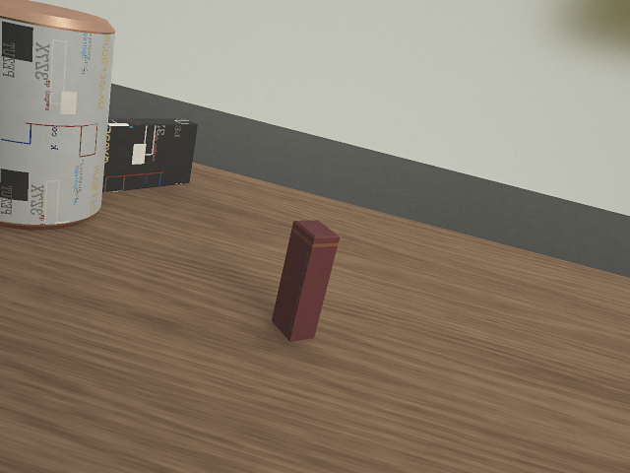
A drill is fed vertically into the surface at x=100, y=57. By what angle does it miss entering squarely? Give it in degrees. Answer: 90
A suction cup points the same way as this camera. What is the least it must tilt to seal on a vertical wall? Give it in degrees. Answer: 21
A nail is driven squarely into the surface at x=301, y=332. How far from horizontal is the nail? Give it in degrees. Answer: 0
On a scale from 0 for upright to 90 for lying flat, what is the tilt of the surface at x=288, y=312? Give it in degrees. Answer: 0
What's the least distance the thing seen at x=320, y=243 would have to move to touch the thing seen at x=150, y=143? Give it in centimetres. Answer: 17.0
